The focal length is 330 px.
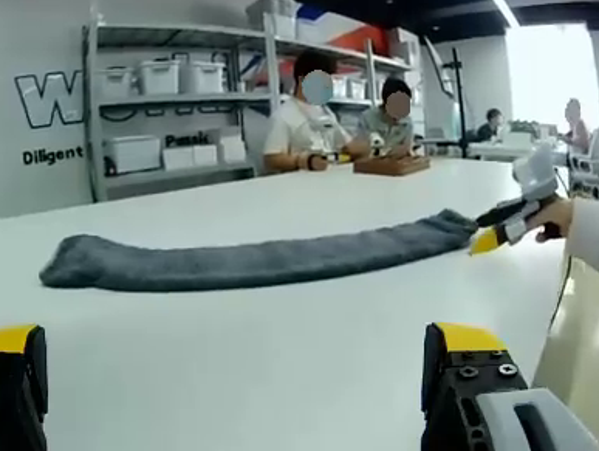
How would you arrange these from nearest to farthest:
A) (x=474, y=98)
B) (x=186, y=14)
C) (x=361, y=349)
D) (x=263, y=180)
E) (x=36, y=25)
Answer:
1. (x=361, y=349)
2. (x=263, y=180)
3. (x=36, y=25)
4. (x=186, y=14)
5. (x=474, y=98)

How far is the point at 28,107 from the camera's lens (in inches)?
70.37

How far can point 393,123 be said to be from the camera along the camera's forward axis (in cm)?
229.9

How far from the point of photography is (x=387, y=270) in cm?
47.7

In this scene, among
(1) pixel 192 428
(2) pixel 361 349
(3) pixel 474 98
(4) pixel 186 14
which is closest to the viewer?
(1) pixel 192 428

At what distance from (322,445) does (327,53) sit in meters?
3.713

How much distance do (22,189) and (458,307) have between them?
9.294ft

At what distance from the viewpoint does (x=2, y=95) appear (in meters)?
1.593

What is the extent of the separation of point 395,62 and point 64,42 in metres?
3.884

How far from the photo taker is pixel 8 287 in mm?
358

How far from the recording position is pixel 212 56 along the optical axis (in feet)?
9.247

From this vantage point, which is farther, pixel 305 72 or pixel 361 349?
pixel 305 72

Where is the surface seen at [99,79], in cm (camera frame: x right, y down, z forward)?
(-136.1, -100.3, 180.4)

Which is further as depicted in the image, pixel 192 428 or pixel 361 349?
pixel 361 349

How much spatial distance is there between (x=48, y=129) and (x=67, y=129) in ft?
0.536

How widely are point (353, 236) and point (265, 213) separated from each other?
1.116ft

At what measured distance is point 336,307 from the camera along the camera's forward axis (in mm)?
383

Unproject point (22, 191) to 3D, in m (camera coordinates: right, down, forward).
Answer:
(-2.160, -0.208, 1.901)

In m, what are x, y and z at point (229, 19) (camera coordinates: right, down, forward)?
(-0.643, -2.127, 2.867)

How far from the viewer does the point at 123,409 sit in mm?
206

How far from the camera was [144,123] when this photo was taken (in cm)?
252.6

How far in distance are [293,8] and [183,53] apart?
1178 millimetres
